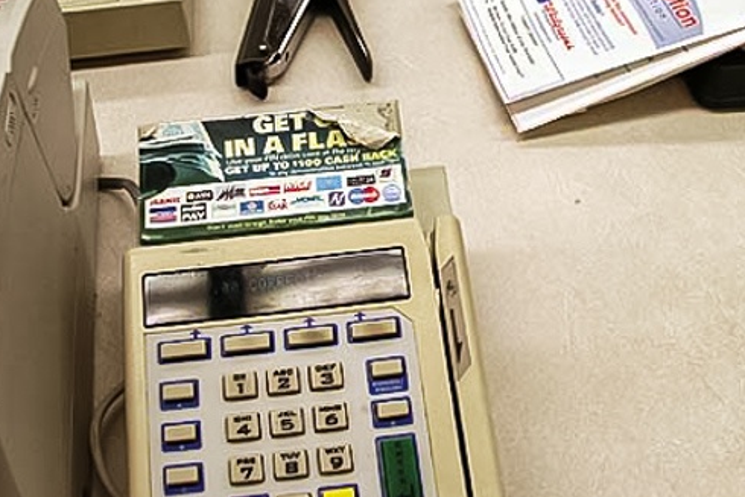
I'd like the distance from the camera to the terminal display screen at (x=274, y=288).
The terminal display screen at (x=274, y=288) appears at a camera distance of 746 millimeters.

The credit card terminal at (x=309, y=417) vs the white paper stack at (x=637, y=8): is the first one nearer the camera? Write 1 for yes and 0 for no.
1

The white paper stack at (x=637, y=8) from the credit card terminal at (x=309, y=417), distance?
The distance from the white paper stack at (x=637, y=8) to the credit card terminal at (x=309, y=417) is 371 millimeters.

How far back from the lens is the spot at pixel (x=239, y=230)?
The spot at pixel (x=239, y=230) appears at a camera distance of 776 millimeters.

I'd like the distance from the camera to the spot at pixel (x=380, y=367).
The estimated depth of the spot at pixel (x=380, y=367) from the camera is 722 millimeters.

dist the terminal display screen at (x=274, y=288) to the spot at pixel (x=380, y=367)?
As the crow flies, the terminal display screen at (x=274, y=288) to the spot at pixel (x=380, y=367) is 66 millimeters.

Is the gap between the camera and the spot at pixel (x=210, y=415) smaller than 1000 millimeters? Write 1 for yes and 0 for no.
1

Where along the depth axis is the spot at pixel (x=190, y=225), counting from the camera?
In this image, the depth of the spot at pixel (x=190, y=225) is roughly 776 millimeters.

